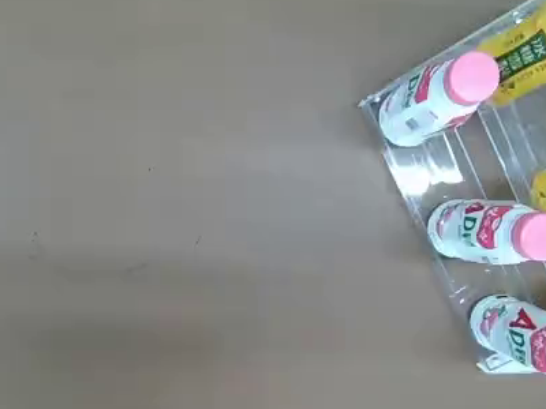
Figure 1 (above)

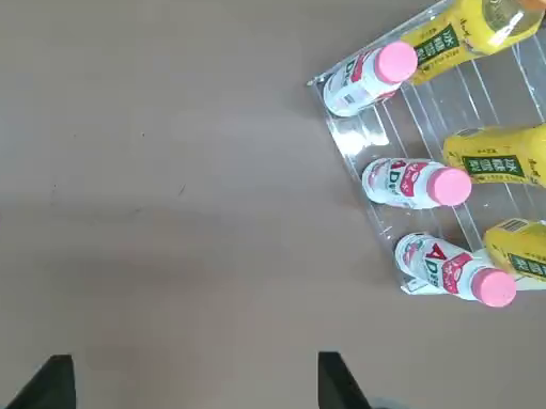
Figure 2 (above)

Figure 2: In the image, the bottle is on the right.
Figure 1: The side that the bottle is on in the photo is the right.
